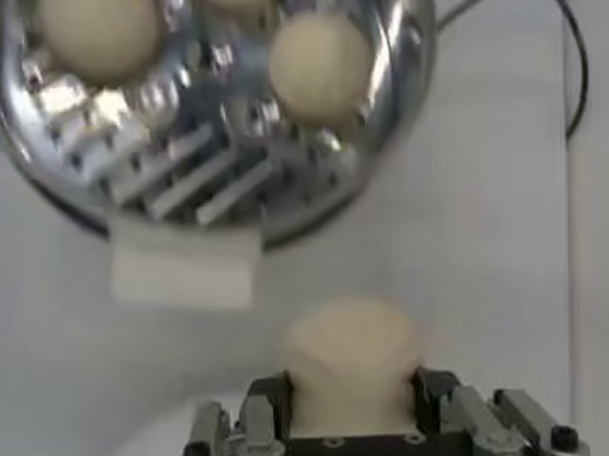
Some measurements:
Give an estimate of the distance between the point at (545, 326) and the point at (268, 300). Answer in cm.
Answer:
I'd say 29.7 cm.
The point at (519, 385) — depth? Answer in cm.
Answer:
Roughly 55.9 cm.
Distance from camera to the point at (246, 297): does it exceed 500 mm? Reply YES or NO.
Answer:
NO
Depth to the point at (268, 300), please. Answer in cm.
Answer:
About 53.4 cm.
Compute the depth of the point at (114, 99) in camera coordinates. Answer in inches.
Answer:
It's 15.4 in away.
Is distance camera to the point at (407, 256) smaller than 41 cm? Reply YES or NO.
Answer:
NO
